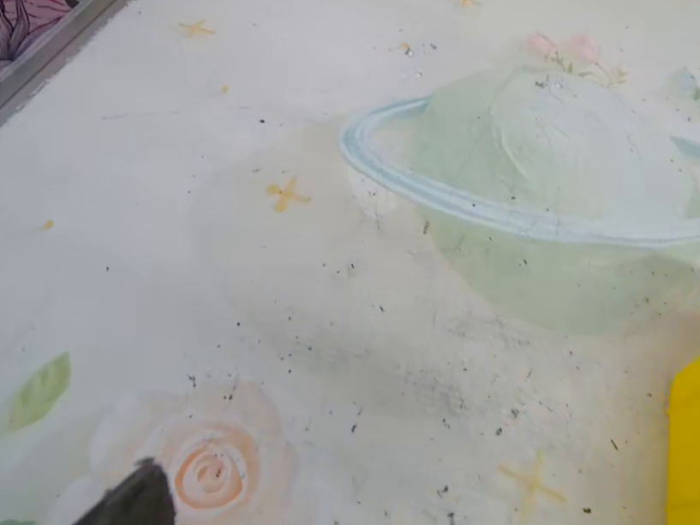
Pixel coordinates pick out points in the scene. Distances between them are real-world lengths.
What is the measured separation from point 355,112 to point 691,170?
233 millimetres

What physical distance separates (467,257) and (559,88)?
15.7 cm

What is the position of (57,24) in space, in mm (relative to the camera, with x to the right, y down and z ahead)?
(-206, -164, 447)

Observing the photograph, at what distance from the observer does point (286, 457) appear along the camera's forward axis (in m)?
0.272

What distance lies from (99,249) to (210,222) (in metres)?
0.051

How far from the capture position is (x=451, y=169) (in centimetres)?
34.9

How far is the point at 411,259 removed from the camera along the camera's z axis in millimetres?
319

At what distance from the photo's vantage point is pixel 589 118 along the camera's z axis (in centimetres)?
37.5

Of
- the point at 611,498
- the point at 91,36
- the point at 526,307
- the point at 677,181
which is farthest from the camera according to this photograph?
the point at 91,36

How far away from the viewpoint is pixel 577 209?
0.339 m

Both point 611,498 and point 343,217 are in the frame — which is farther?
point 343,217

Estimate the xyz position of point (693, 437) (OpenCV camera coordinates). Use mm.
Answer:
(155, 74, 249)

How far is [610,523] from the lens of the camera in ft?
0.852

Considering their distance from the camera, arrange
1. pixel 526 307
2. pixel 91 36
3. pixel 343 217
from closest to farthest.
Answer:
pixel 526 307, pixel 343 217, pixel 91 36

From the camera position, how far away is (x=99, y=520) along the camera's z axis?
0.092m

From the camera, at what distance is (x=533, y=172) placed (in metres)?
0.351

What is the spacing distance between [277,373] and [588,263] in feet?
0.585

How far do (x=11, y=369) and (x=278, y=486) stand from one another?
12.3cm

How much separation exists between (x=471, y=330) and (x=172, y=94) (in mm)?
220

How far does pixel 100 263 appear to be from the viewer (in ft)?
1.023

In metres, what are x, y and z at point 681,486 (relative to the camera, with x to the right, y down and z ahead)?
(0.149, 0.094, 0.251)

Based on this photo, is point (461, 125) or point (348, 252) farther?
point (461, 125)

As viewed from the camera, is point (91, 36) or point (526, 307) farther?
point (91, 36)
